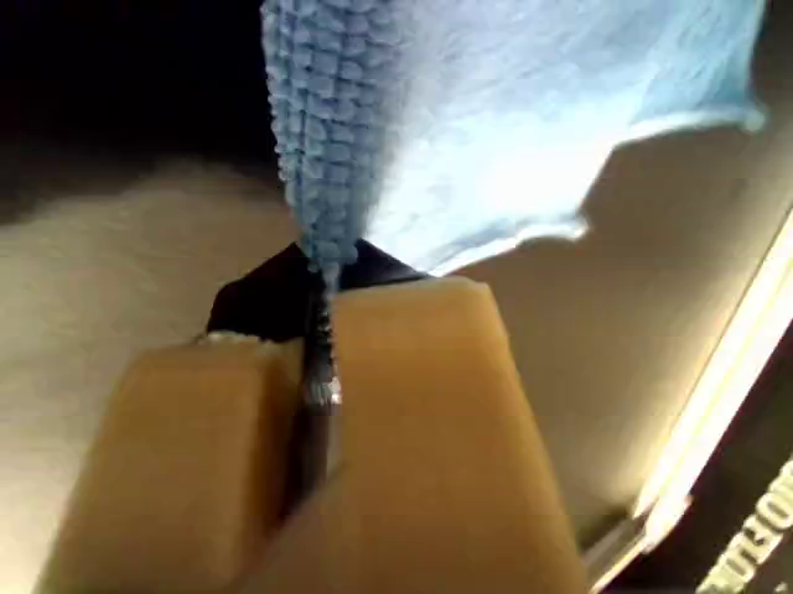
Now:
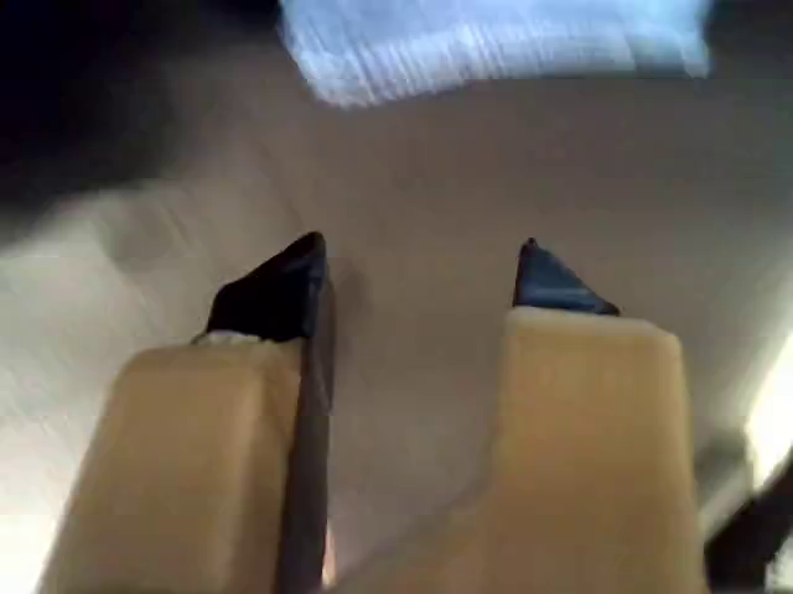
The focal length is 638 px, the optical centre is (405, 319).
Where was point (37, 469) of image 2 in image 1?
out of view
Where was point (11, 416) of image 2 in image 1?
out of view
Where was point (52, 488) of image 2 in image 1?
out of view
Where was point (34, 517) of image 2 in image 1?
out of view
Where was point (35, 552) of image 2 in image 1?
out of view
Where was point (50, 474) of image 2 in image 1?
out of view
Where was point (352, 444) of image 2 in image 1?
out of view
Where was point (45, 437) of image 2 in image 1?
out of view
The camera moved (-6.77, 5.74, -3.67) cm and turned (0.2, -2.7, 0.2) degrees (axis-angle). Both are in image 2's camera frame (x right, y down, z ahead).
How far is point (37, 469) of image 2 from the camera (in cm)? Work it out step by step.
Same point in image 1: out of view, so can't triangulate
Depth by eye ≈ 20.5 cm
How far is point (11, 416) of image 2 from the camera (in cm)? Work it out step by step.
Same point in image 1: out of view, so can't triangulate
Depth by eye ≈ 19.2 cm
